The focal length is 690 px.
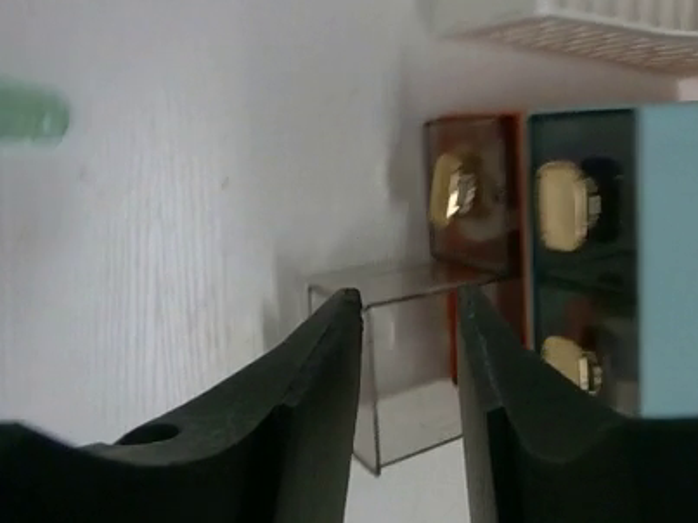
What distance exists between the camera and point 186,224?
1.086 ft

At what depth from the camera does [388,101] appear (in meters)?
0.371

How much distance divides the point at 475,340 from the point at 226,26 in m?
0.259

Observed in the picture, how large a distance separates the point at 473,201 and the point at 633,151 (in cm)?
10.0

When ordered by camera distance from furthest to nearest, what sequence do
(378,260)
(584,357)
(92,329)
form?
(378,260)
(92,329)
(584,357)

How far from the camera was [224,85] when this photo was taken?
1.079 feet

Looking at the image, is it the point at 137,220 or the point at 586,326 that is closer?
the point at 586,326

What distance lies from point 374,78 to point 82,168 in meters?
0.152

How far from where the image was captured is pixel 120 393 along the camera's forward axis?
32.9cm

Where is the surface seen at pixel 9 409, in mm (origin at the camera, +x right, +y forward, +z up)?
(-141, 309, -62)

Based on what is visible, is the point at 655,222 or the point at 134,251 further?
the point at 134,251

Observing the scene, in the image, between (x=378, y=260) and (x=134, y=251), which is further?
(x=378, y=260)

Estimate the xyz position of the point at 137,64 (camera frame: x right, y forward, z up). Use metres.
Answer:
(-0.093, 0.310, 0.087)

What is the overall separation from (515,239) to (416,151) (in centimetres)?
8.6

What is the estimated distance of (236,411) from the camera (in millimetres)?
87

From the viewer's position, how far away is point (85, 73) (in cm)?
30.1

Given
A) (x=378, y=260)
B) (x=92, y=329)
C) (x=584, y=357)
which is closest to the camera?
(x=584, y=357)

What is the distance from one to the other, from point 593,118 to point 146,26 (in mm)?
200

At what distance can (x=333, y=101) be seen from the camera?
14.00 inches

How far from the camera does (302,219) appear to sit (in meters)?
0.358

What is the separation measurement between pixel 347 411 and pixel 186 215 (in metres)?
0.222

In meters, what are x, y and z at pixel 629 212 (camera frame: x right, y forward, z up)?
(0.115, 0.270, 0.020)

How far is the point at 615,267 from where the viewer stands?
0.281m
